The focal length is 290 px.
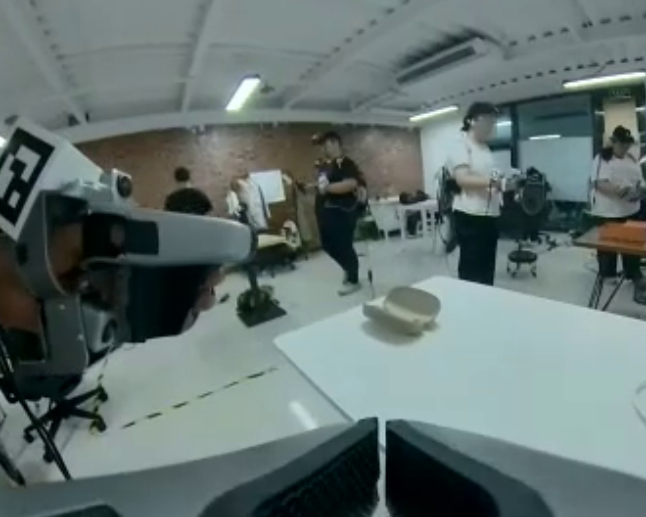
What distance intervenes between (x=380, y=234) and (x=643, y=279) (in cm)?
466.1

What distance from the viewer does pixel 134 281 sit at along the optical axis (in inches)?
7.53

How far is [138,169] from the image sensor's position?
4.21m

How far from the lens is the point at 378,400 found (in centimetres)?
43.2

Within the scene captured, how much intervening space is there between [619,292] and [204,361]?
3.69 metres

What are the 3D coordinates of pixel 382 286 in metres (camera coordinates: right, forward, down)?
(0.665, 3.252, 0.320)

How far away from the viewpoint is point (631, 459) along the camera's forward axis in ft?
0.60

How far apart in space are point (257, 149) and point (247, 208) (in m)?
1.13

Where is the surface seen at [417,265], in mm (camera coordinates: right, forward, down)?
(1268, 3819, 87)

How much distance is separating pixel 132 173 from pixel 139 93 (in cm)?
116.5

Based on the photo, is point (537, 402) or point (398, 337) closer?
point (537, 402)

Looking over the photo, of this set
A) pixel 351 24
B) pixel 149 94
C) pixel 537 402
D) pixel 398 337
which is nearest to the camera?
pixel 537 402

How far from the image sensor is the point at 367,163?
5511mm

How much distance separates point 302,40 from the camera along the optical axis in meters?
3.06

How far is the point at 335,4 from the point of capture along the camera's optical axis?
7.944 ft

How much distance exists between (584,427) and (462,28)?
13.272 feet

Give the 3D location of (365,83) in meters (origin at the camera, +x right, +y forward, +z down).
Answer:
(0.600, 4.462, -2.886)

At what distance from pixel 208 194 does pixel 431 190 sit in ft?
13.48

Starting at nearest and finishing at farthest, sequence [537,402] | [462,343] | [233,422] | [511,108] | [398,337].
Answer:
[537,402]
[462,343]
[398,337]
[233,422]
[511,108]

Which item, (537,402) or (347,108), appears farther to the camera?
(347,108)

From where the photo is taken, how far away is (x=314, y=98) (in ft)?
16.18

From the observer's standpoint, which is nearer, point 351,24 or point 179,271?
point 179,271

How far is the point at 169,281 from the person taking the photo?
0.20 meters
